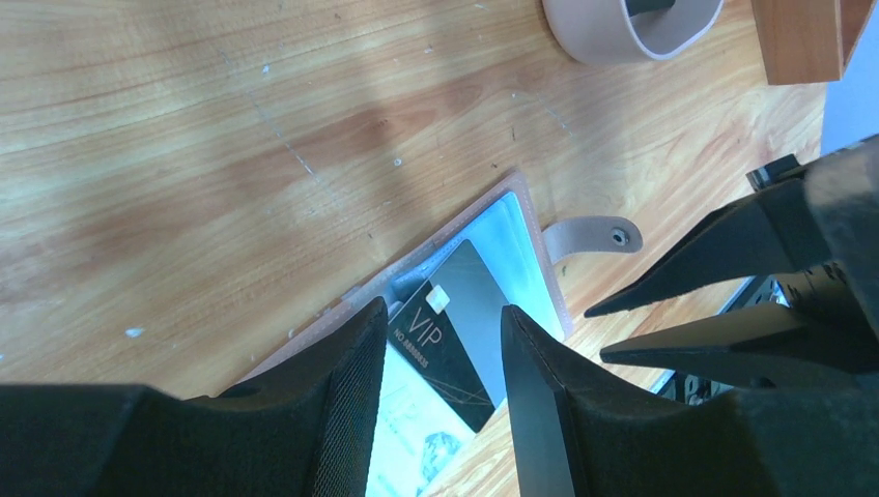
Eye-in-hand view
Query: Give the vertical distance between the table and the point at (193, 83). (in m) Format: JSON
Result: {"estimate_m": 0.000}
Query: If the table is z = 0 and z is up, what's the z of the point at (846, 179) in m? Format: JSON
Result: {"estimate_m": 0.127}
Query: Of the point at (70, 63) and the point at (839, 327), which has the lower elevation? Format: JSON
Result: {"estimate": "point at (70, 63)"}
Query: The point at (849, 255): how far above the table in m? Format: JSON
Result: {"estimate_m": 0.132}
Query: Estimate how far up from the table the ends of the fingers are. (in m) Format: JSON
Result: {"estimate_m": 0.042}
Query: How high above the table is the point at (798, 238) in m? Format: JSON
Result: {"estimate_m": 0.122}
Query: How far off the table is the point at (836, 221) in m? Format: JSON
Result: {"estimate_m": 0.128}
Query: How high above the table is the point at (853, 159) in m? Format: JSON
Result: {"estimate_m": 0.127}
